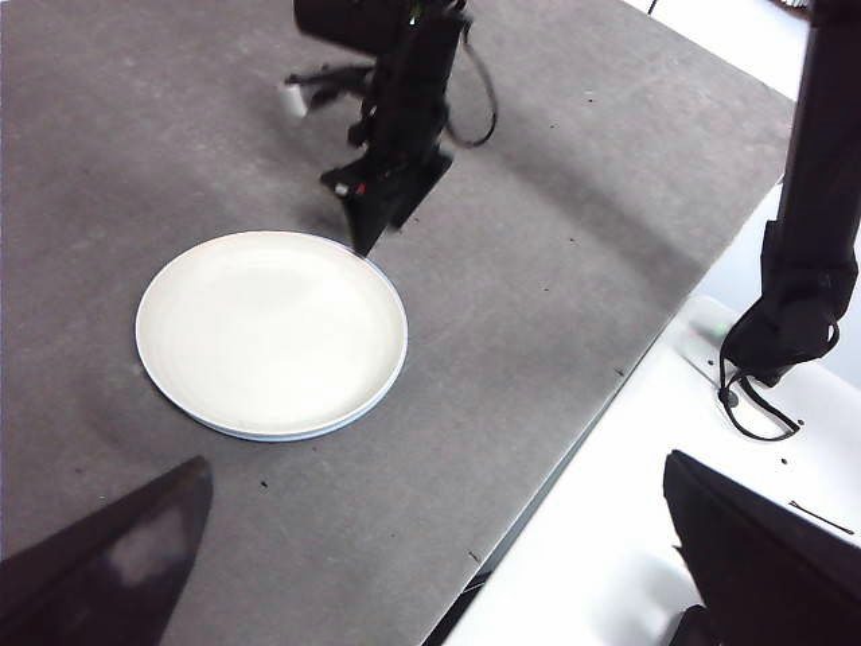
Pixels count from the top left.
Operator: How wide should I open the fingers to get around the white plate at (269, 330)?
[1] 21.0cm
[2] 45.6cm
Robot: 1
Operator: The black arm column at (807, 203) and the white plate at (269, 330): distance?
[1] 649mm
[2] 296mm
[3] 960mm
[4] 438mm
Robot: 4
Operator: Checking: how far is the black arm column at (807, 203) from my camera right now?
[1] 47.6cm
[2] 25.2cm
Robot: 1
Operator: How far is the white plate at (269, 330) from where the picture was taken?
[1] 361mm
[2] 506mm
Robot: 2
